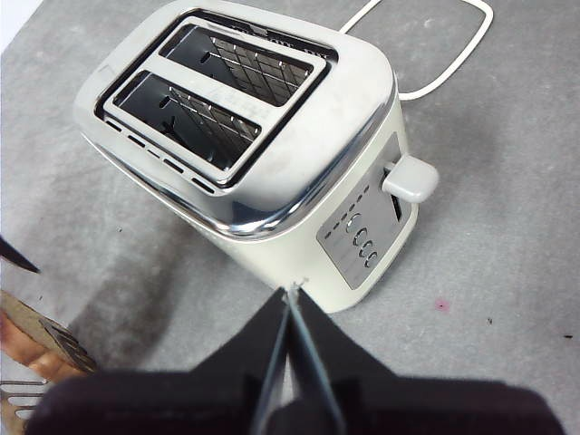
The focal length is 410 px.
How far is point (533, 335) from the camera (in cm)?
31.1
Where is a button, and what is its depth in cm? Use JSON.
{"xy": [354, 223], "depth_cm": 26.3}
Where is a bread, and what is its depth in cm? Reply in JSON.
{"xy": [27, 341], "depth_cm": 30.7}
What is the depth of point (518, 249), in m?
0.343
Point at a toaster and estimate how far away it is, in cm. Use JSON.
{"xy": [271, 136], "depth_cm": 24.3}
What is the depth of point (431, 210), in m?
0.384
